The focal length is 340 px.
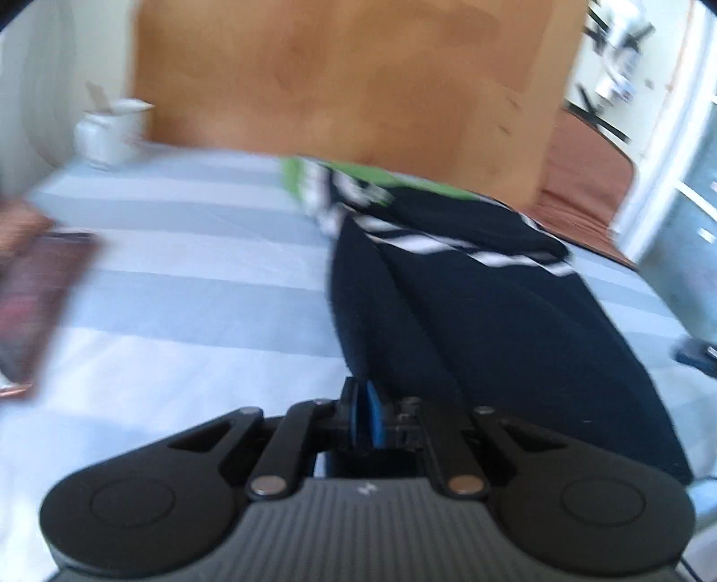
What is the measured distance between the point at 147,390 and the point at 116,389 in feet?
0.063

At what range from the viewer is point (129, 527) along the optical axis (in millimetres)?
38

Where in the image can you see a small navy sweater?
(484, 313)

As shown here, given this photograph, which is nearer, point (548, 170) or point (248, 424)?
point (248, 424)

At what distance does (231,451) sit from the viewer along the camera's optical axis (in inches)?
2.68

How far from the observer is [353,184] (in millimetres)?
346

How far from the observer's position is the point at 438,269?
0.262 m

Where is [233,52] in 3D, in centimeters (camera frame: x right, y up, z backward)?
(-19.3, 36.8, -34.9)

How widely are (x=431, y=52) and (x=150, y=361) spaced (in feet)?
1.737

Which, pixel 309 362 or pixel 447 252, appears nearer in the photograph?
pixel 309 362

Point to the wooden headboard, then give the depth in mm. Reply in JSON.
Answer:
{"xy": [340, 80], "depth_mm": 412}

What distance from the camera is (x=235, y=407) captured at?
0.503 feet

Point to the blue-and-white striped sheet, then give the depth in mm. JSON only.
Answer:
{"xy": [188, 250], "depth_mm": 231}

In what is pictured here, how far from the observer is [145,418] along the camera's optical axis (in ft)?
0.431

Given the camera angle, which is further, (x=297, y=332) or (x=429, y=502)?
(x=297, y=332)

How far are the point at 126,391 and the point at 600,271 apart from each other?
624 millimetres

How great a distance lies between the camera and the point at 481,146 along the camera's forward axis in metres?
0.508

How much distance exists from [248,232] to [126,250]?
0.353 feet

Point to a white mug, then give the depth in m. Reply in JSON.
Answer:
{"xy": [112, 134], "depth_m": 0.283}

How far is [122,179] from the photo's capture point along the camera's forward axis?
0.972ft

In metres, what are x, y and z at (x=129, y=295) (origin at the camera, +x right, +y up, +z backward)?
(-0.158, 0.007, -0.180)
